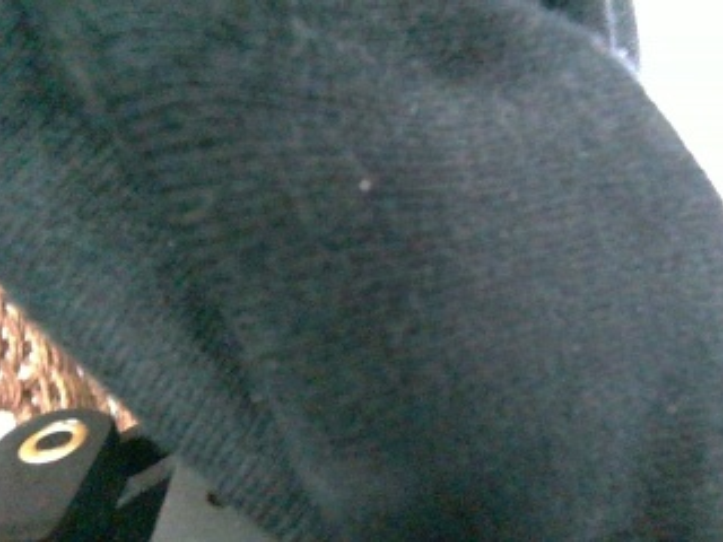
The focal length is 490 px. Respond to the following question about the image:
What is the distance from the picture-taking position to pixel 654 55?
0.351 m

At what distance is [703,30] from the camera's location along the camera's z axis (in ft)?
1.158

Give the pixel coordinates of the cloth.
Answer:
(369,281)

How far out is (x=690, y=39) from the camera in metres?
0.352

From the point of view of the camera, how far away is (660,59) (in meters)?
0.350

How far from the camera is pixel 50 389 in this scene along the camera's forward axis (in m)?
0.269
